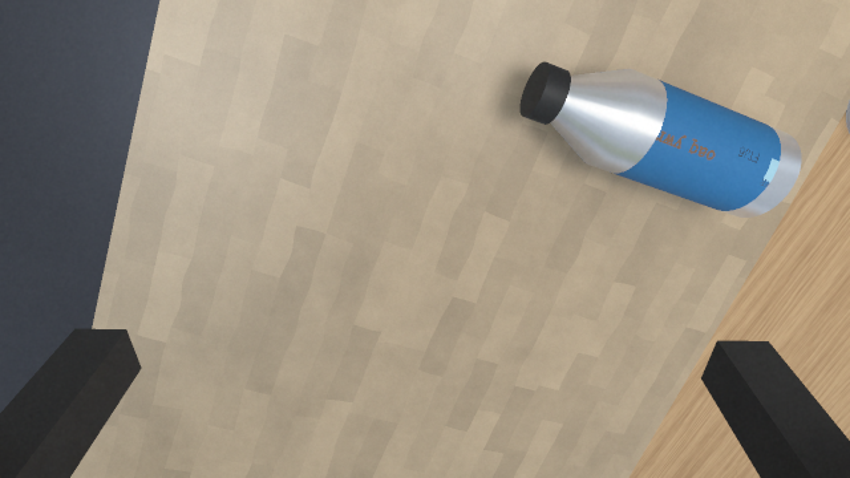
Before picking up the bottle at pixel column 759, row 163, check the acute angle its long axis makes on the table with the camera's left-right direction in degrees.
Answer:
approx. 19 degrees
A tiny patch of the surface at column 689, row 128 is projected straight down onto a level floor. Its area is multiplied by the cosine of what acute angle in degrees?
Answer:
approx. 17 degrees
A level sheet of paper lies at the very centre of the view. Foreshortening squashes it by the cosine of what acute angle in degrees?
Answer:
approx. 21 degrees
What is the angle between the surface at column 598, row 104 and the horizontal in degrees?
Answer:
approx. 27 degrees
